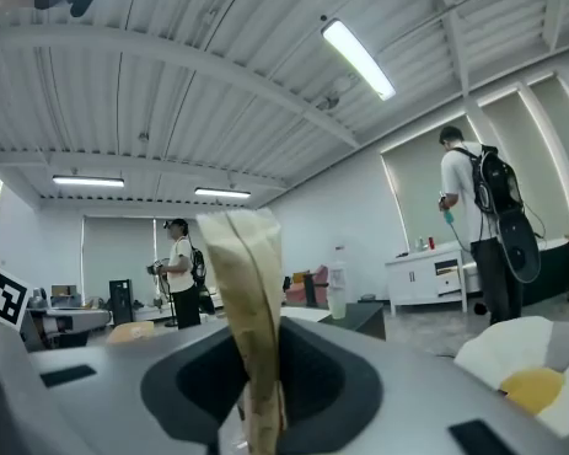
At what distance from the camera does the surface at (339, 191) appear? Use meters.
I'd say 3.690 m.
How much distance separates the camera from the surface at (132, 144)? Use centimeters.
211.7 cm, roughly.
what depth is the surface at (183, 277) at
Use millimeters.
The depth is 1942 mm.
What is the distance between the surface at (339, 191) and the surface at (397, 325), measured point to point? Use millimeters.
approx 2595 mm
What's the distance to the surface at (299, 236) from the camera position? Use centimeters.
444.3 cm, roughly.
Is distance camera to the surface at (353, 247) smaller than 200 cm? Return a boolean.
false
